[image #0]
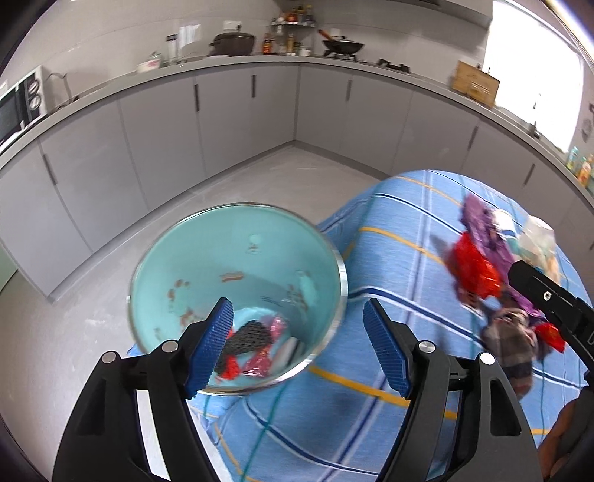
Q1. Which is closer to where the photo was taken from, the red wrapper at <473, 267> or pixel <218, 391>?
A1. Checking the red wrapper at <473, 267> against pixel <218, 391>, the one with less depth is pixel <218, 391>.

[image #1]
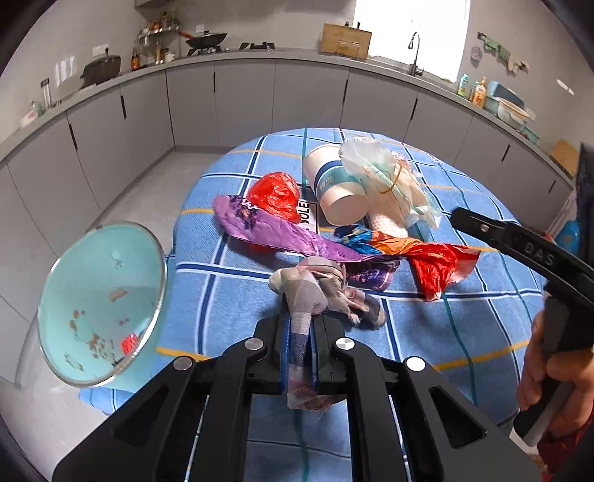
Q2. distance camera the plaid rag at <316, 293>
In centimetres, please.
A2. Seen from the camera, the plaid rag at <316, 293> lies at a depth of 10.4 centimeters.

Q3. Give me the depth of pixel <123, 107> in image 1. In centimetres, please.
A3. Seen from the camera, pixel <123, 107> in image 1 lies at a depth of 86.0 centimeters.

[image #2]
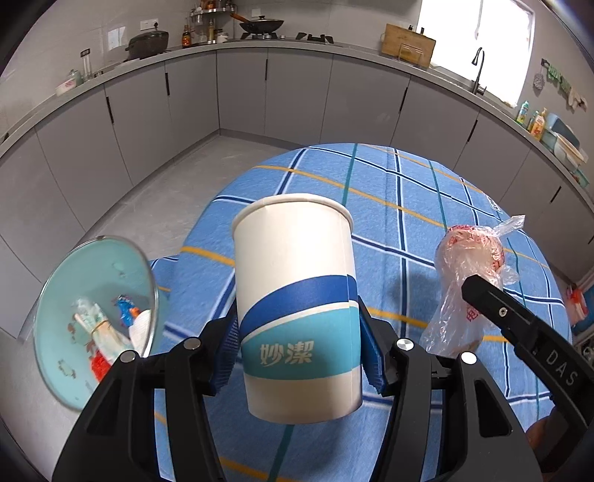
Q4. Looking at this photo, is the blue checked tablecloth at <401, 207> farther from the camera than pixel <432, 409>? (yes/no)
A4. yes

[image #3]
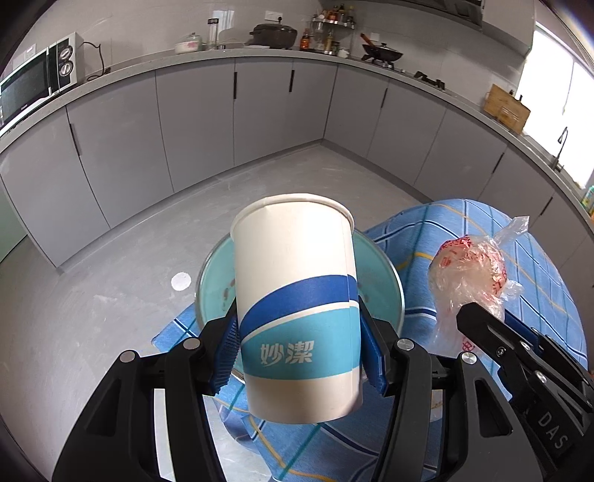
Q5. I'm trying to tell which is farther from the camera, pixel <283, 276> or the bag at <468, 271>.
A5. Between pixel <283, 276> and the bag at <468, 271>, the one lying at greater depth is the bag at <468, 271>.

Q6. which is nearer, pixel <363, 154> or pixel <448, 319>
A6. Depth-wise, of pixel <363, 154> and pixel <448, 319>, the nearer is pixel <448, 319>.

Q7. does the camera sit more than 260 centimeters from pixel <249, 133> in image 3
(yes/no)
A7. no

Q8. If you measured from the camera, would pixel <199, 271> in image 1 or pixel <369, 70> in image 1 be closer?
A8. Of the two, pixel <199, 271> in image 1 and pixel <369, 70> in image 1, the one nearest the camera is pixel <199, 271> in image 1.

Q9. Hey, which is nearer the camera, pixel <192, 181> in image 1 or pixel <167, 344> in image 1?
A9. Between pixel <192, 181> in image 1 and pixel <167, 344> in image 1, the one closer to the camera is pixel <167, 344> in image 1.

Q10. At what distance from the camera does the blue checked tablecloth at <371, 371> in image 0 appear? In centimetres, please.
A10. From where the picture was taken, the blue checked tablecloth at <371, 371> in image 0 is about 14.6 centimeters away.

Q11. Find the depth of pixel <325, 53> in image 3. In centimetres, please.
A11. The distance from the camera to pixel <325, 53> in image 3 is 150.7 centimeters.

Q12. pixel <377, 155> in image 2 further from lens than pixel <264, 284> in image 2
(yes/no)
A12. yes

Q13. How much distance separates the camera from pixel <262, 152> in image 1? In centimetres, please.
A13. The photo places pixel <262, 152> in image 1 at a depth of 35.5 centimeters.

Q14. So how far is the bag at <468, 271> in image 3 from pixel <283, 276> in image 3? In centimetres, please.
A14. In the real scene, the bag at <468, 271> in image 3 and pixel <283, 276> in image 3 are separated by 10.8 centimeters, point to point.

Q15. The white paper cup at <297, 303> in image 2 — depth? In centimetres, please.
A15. Along the camera's viewing axis, the white paper cup at <297, 303> in image 2 is 7.5 centimeters out.

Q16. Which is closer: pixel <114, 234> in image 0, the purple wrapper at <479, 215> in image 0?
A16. Weighing pixel <114, 234> in image 0 against the purple wrapper at <479, 215> in image 0 for camera distance, the nearer is the purple wrapper at <479, 215> in image 0.

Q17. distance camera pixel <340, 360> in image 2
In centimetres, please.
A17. The range from the camera to pixel <340, 360> in image 2 is 7.2 centimeters.

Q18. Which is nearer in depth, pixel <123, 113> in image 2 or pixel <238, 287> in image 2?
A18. The nearer to the camera, of pixel <123, 113> in image 2 and pixel <238, 287> in image 2, is pixel <238, 287> in image 2.

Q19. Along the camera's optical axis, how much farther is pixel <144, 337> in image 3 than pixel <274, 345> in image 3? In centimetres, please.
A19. Along the optical axis, pixel <144, 337> in image 3 is offset behind pixel <274, 345> in image 3 by 59.1 centimeters.

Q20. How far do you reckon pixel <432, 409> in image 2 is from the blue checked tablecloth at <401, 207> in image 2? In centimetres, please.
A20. distance from pixel <432, 409> in image 2 to the blue checked tablecloth at <401, 207> in image 2 is roughly 24.8 centimeters

